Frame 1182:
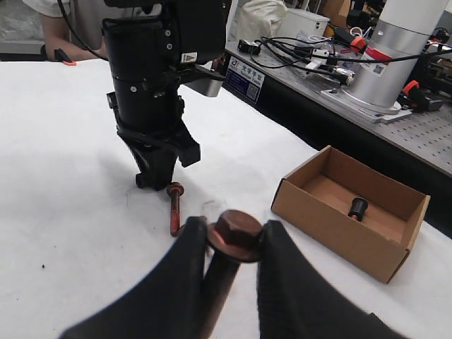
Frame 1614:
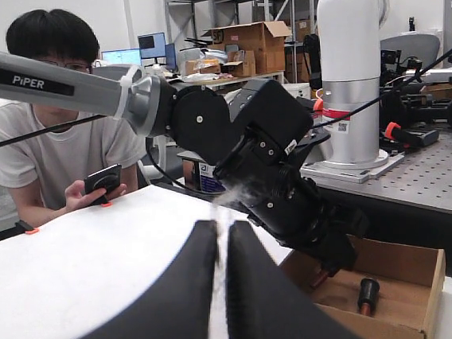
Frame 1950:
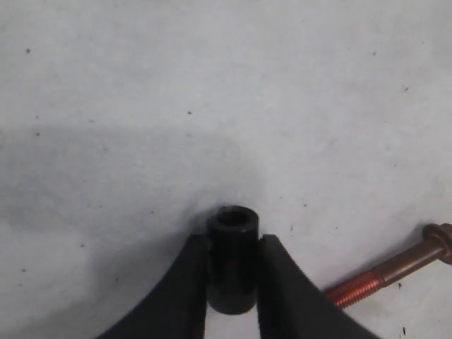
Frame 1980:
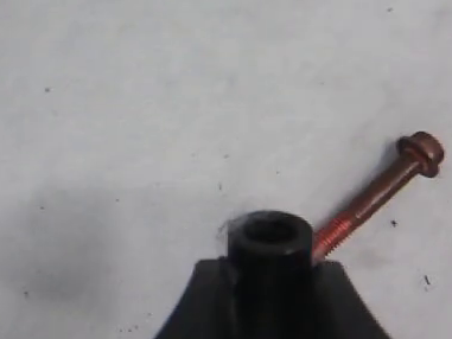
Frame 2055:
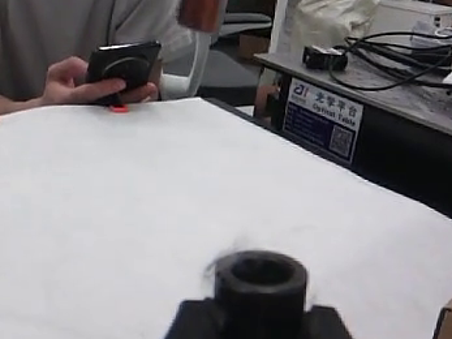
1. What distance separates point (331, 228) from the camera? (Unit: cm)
50.0 cm
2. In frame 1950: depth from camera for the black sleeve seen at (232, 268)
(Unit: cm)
10.6 cm
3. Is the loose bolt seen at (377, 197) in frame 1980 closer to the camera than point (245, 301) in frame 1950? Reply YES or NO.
NO
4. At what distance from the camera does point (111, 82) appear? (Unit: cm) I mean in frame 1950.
9.5 cm
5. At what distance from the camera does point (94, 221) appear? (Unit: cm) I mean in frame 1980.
19.9 cm
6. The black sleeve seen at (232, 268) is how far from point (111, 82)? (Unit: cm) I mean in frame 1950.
6.5 cm
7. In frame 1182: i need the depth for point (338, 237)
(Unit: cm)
37.9 cm
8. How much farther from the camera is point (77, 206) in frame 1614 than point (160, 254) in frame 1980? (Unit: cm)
55.9 cm
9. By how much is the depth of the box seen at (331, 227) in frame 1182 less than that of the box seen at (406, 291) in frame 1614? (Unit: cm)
6.2 cm
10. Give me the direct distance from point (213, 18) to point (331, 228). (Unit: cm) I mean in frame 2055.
38.3 cm
